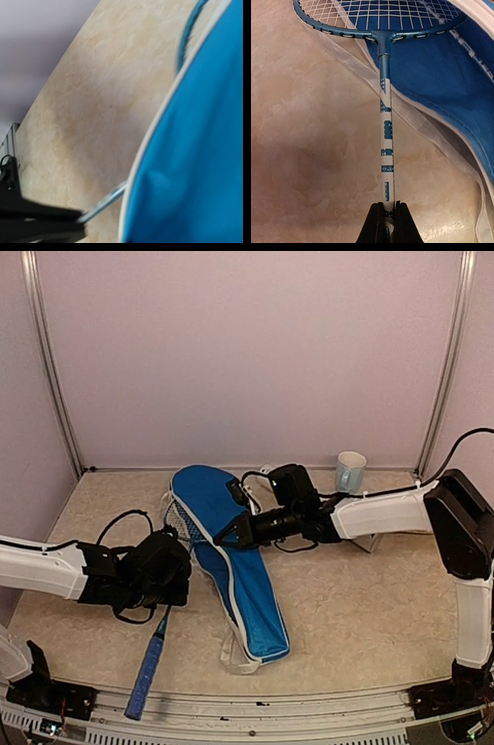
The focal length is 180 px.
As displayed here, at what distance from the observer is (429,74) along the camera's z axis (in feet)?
0.59

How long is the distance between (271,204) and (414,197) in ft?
0.48

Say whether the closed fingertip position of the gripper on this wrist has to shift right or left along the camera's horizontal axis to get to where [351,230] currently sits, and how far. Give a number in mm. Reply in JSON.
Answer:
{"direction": "left", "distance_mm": 30}

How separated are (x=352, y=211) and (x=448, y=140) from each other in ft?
0.39

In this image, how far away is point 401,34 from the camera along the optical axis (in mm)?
116

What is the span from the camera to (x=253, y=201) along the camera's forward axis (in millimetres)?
152

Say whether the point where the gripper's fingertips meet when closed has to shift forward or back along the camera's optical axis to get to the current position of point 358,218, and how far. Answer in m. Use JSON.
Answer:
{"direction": "forward", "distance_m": 0.059}

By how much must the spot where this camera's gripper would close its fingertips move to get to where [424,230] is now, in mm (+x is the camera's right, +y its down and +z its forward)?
(41, 58, 56)

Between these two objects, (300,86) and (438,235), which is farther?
(300,86)

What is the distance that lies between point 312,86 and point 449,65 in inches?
6.07

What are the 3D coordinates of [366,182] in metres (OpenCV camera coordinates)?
(-0.006, 0.057, 0.163)

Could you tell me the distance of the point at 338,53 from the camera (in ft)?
0.66

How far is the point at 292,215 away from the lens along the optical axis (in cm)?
15.1

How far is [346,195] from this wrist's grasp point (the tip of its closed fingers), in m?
0.08

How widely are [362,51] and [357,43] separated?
15 millimetres

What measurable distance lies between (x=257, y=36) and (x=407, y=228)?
294 mm

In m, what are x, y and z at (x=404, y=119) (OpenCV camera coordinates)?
(0.033, -0.002, 0.180)

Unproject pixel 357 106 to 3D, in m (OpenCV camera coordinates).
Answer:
(-0.016, -0.015, 0.183)

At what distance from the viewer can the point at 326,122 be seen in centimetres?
17.8

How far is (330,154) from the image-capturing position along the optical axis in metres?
0.17

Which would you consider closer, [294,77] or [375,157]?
[375,157]

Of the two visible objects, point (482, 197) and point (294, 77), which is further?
point (294, 77)

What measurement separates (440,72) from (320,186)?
171 mm

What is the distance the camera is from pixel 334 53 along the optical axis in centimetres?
20.1

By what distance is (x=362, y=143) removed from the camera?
0.566 feet
